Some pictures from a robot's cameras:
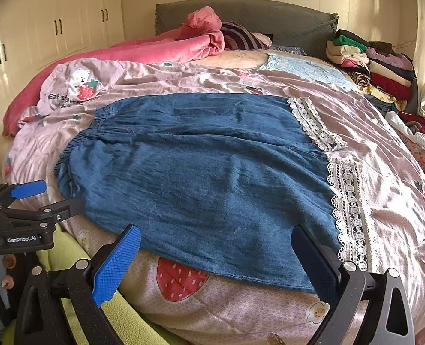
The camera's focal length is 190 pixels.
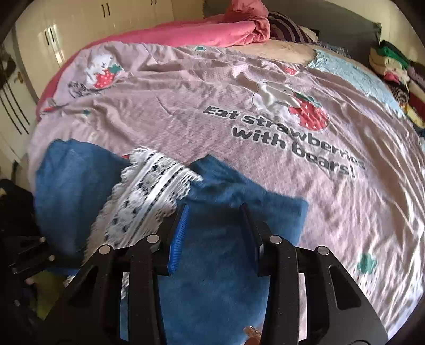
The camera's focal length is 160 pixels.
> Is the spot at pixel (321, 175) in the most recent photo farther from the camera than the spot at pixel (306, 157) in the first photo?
no
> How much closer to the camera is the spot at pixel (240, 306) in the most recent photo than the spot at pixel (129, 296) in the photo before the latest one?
0.081 m
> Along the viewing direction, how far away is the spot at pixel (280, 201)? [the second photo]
0.123 m
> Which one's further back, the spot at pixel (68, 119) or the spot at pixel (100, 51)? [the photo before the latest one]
the spot at pixel (100, 51)
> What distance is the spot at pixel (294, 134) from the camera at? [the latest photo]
0.200 m
